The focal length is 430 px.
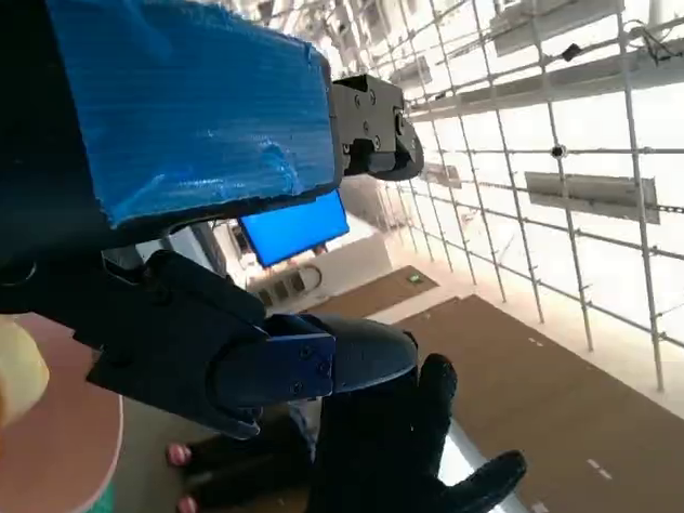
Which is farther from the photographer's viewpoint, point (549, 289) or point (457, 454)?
point (549, 289)

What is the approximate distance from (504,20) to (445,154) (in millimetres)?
1479

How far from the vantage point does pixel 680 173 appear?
2069 millimetres

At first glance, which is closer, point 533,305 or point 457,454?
point 457,454

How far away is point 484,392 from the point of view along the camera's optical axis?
256.9 centimetres

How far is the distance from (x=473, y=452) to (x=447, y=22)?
10.057 ft

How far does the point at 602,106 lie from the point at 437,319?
75.77 inches

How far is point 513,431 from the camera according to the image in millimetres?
2226

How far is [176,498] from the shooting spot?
1983 millimetres

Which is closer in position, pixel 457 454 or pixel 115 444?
pixel 115 444

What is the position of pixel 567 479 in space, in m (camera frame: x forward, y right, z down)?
(1.878, 1.012, 1.003)

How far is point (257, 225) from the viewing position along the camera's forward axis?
136.7 centimetres

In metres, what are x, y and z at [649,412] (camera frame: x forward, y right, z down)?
(2.091, 1.533, 0.779)

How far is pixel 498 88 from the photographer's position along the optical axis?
300.6 centimetres

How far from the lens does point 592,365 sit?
8.254 feet

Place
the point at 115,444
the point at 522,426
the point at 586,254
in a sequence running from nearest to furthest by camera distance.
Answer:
1. the point at 115,444
2. the point at 522,426
3. the point at 586,254

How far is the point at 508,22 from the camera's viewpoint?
2.689m

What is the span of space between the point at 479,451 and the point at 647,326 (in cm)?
136.4

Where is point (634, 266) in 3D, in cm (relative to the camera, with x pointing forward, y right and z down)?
(255.1, 177.2, 6.2)

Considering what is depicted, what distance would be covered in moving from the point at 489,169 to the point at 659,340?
1727 millimetres

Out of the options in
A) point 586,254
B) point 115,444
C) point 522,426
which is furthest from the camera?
point 586,254

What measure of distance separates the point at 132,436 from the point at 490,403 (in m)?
1.896

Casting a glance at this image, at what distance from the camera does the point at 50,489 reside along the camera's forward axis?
0.810 ft
